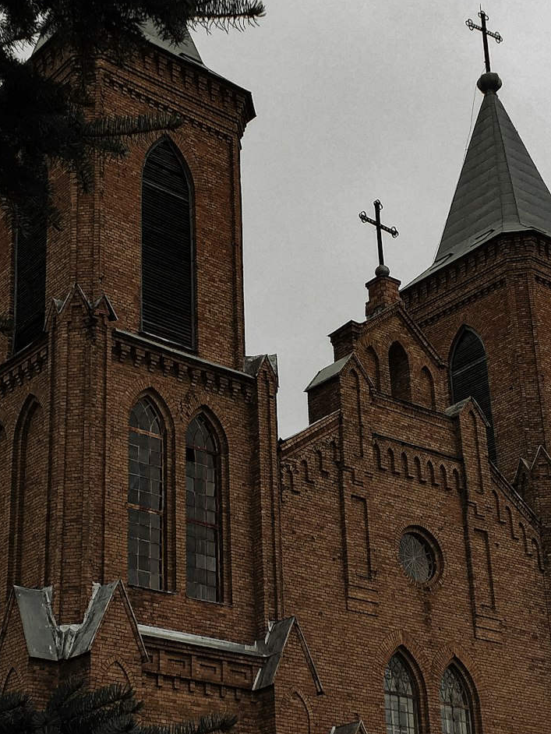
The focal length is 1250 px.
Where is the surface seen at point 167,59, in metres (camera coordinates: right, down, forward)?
(-1.88, -5.35, 22.10)

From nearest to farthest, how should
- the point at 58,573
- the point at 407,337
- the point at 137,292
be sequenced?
1. the point at 58,573
2. the point at 137,292
3. the point at 407,337

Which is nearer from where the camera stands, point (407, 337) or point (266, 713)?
point (266, 713)

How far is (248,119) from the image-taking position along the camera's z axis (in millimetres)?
23551

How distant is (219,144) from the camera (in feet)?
74.8

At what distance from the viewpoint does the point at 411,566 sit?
21788 millimetres

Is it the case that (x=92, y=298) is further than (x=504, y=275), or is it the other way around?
(x=504, y=275)

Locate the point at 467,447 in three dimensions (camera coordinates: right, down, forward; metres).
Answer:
(3.59, 1.51, 23.49)

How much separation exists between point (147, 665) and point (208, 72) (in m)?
11.0

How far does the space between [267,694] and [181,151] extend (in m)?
9.64

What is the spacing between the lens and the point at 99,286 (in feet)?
63.7

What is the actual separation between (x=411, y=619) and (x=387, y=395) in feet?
13.7

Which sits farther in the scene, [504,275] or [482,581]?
[504,275]

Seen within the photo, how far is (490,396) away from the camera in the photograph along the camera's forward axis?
26916mm

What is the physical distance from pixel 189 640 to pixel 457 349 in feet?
41.3

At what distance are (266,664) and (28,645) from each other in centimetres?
386

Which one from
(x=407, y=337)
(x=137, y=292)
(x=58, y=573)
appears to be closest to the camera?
(x=58, y=573)

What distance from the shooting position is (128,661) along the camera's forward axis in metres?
16.2

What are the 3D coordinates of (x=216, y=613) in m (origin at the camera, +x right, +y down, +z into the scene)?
(-0.88, 3.67, 18.50)

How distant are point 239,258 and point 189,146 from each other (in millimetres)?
2162

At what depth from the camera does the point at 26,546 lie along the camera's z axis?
1836 cm

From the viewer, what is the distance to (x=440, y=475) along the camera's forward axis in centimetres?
2297

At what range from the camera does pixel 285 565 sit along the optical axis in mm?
19727
